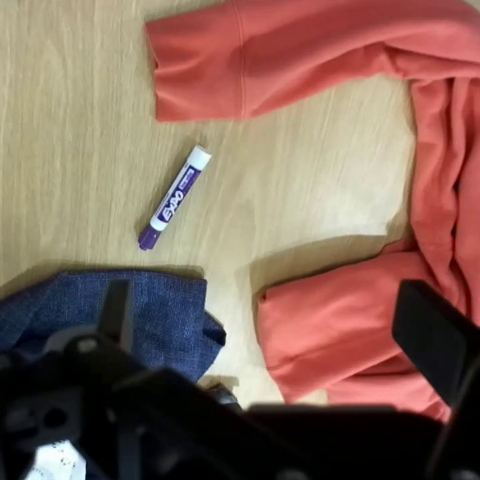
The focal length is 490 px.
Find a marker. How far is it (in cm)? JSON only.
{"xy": [200, 157], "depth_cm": 45.8}
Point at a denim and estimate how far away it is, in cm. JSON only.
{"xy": [179, 335], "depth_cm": 55.6}
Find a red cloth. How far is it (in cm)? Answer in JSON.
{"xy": [250, 54], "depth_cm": 41.6}
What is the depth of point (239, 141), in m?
0.472
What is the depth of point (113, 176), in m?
0.469
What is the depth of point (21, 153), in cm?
44.6
